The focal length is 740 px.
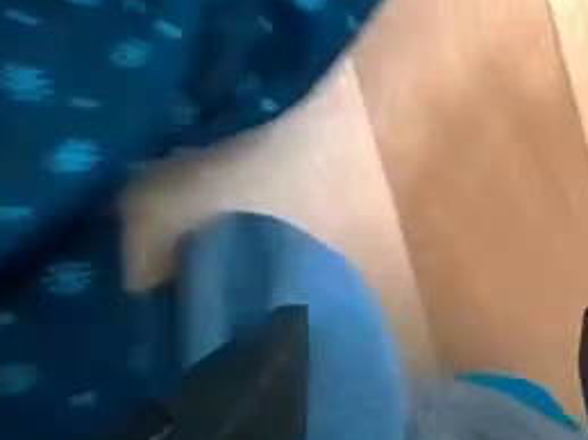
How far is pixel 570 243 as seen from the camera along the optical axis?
6.08 inches

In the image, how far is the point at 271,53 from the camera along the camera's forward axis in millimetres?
122

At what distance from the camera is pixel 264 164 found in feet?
0.464

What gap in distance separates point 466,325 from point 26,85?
93mm

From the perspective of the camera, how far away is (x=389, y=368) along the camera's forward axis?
0.124 meters

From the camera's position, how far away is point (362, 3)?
127 millimetres

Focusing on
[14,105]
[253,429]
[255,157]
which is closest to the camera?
[253,429]

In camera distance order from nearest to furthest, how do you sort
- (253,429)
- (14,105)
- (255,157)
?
(253,429) → (14,105) → (255,157)

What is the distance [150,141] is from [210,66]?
0.051ft

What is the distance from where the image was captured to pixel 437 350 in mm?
146

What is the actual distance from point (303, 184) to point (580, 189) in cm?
6.2

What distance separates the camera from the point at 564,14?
0.158 m

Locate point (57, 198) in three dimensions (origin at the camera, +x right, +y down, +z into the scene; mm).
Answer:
(-31, -3, 103)

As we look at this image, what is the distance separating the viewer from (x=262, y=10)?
12.0 centimetres

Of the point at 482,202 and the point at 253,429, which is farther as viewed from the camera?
the point at 482,202

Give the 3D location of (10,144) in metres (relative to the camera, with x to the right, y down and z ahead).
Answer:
(-0.036, -0.010, 0.100)

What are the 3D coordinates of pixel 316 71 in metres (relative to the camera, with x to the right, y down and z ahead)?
(0.004, -0.025, 0.127)

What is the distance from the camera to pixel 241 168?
0.461 feet

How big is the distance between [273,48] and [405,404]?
0.210ft

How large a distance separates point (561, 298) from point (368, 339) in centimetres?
5.4

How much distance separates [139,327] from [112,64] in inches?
1.62

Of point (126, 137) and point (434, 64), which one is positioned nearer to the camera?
point (126, 137)

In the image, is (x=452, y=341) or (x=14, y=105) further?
(x=452, y=341)
